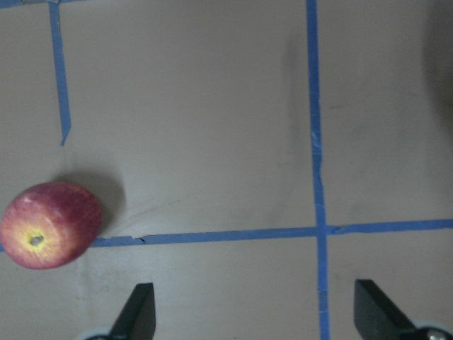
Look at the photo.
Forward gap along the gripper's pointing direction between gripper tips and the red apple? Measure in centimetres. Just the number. 11.3
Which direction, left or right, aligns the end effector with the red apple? left
